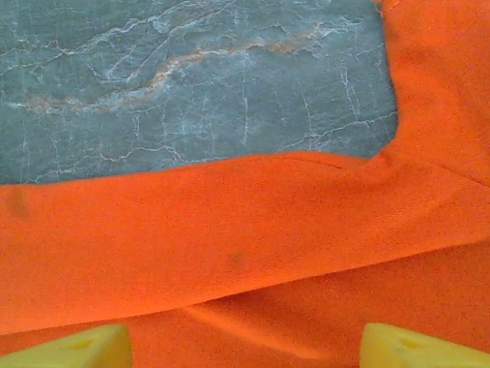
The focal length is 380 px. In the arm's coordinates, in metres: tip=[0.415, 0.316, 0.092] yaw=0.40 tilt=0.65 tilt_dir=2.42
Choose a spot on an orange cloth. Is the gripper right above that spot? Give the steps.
Orange cloth: at (245, 270)
Going straight down, the gripper lands at: (292, 305)
Gap right in the image ≈ -0.018 m
Gap up in the image ≈ 0.013 m
Image right, in the arm's axes = (cos(yaw), sin(yaw)) = (cos(0.40), sin(0.40)) = (0.921, 0.389)
Image up, in the arm's axes = (-sin(yaw), cos(yaw)) = (-0.389, 0.921)
Move = gap right × image right + gap up × image up = -0.018 × (0.921, 0.389) + 0.013 × (-0.389, 0.921) = (-0.022, 0.005) m
Goal = tip + move = (0.415, 0.316) + (-0.022, 0.005) = (0.393, 0.321) m
Length of the move = √((-0.022)² + 0.005²) = 0.023 m
Lined up (within 0.02 m)? 0.023 ≥ 0.02, so no
